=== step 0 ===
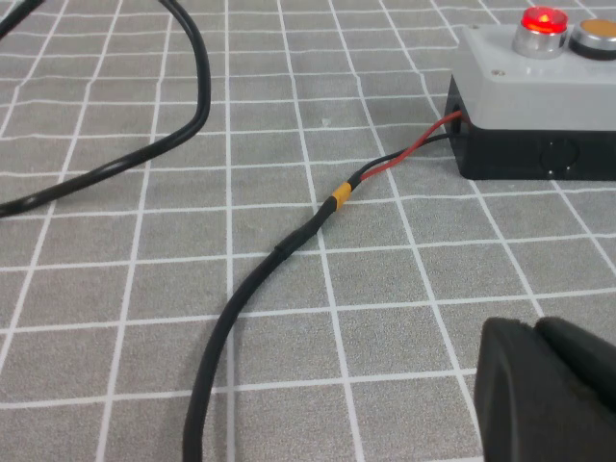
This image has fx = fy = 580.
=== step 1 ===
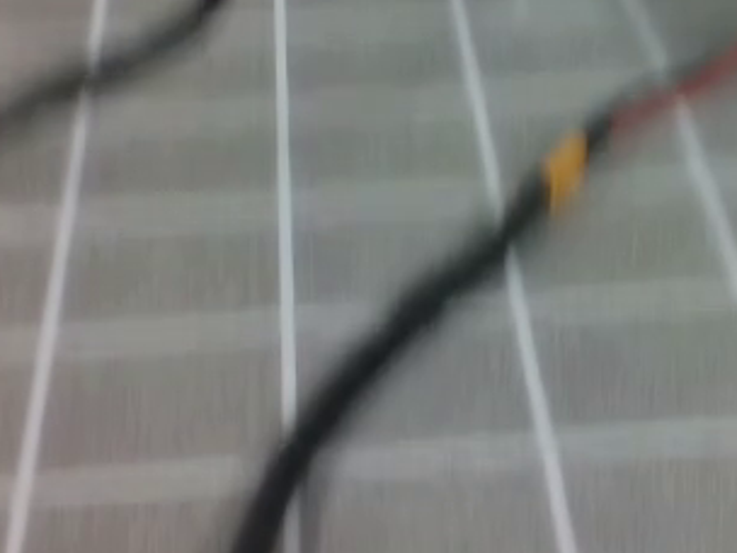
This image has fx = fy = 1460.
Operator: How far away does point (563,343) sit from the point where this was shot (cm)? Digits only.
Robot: 29.9
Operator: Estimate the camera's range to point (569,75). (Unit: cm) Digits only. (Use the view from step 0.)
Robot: 31.3
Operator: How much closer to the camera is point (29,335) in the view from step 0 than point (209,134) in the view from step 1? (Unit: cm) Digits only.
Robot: 9.5
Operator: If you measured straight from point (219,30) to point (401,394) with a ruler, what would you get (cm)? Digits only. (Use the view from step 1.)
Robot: 14.4
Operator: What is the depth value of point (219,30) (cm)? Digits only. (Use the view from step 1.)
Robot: 39.4
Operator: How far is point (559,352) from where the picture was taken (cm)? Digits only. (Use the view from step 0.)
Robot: 10.1
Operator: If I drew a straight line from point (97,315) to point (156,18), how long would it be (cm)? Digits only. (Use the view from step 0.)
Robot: 33.8
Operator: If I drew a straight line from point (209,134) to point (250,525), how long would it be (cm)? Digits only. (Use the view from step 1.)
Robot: 12.5
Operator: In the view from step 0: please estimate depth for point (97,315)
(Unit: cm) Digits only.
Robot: 27.4
